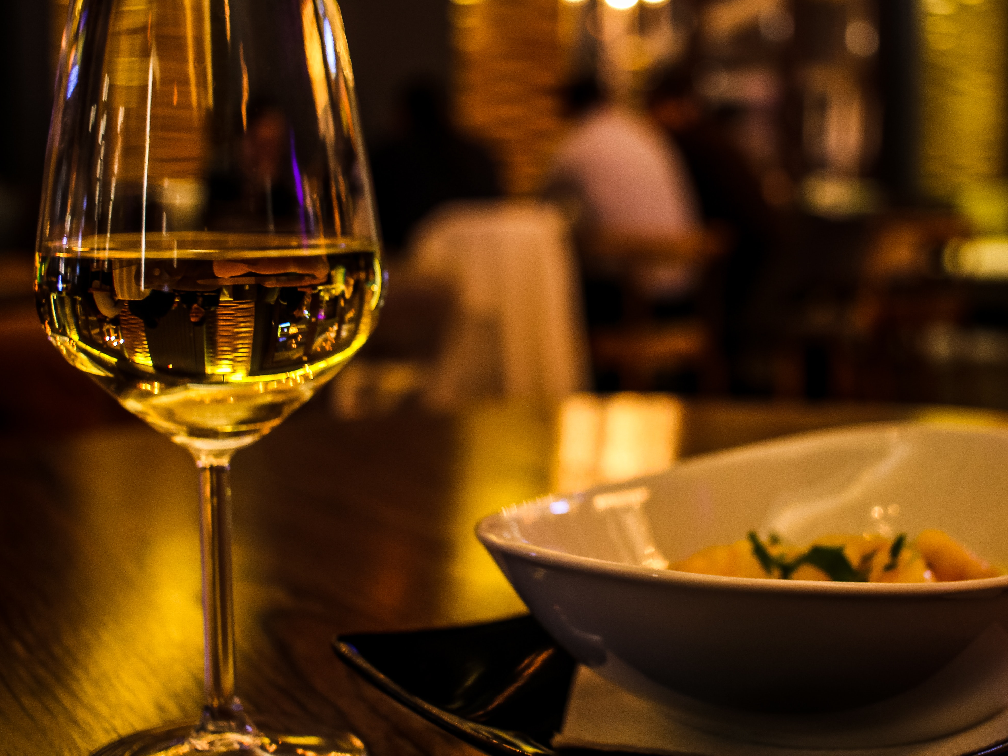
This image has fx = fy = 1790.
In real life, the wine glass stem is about 7.1 cm long.
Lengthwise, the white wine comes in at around 8.7 cm.
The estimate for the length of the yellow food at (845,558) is 8.9 cm.
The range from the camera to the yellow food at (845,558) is 48.4 cm.
